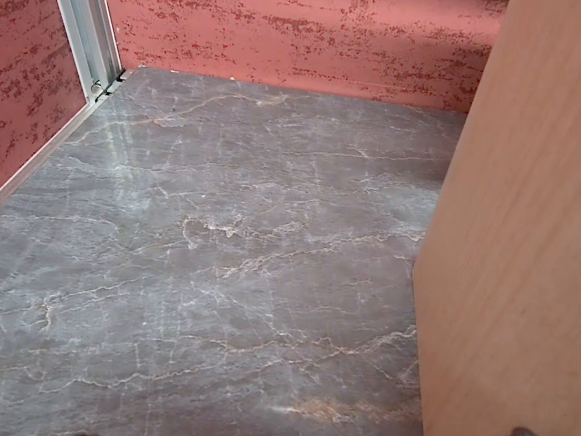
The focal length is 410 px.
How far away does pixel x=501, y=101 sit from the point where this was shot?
Roughly 16 cm.
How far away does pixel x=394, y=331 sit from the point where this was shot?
Roughly 23 cm.
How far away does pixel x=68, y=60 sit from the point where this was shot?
Roughly 43 cm.
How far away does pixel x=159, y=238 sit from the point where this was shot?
Roughly 27 cm.
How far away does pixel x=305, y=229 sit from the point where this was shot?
Roughly 28 cm.
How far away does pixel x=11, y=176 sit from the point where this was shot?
Roughly 38 cm.
